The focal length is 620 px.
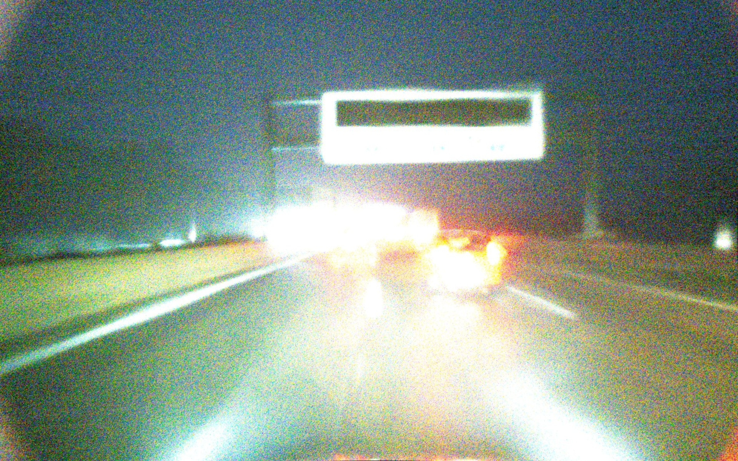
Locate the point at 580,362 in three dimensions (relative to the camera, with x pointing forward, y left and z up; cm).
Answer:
(723, -240, -151)

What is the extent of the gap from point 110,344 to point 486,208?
30668 millimetres

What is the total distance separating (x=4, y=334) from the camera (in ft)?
27.4

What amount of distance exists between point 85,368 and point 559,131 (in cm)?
3329

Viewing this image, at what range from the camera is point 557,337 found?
29.8 ft

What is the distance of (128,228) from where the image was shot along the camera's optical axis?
14407 millimetres

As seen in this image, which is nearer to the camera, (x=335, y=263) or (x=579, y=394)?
(x=579, y=394)

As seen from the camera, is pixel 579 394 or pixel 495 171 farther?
pixel 495 171

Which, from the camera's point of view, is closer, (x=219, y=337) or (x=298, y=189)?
(x=219, y=337)

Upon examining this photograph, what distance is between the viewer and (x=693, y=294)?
1502cm

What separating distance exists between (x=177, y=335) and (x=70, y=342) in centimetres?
136

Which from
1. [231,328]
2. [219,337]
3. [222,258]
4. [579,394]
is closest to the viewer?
[579,394]

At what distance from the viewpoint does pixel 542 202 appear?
36.6 metres

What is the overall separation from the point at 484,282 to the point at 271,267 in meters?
12.8

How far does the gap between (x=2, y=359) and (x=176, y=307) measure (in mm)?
5188

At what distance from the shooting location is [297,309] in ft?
38.0

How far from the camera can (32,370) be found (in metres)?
6.78

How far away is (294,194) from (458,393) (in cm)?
3142

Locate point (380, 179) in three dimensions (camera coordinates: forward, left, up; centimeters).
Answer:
(3665, -31, 263)

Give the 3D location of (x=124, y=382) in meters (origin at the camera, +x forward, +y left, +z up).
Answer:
(6.11, 2.46, -1.46)

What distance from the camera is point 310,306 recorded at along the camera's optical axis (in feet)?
39.3

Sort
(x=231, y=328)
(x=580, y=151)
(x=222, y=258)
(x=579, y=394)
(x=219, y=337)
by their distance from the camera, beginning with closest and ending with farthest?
(x=579, y=394), (x=219, y=337), (x=231, y=328), (x=222, y=258), (x=580, y=151)

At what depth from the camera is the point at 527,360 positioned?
7.46 metres
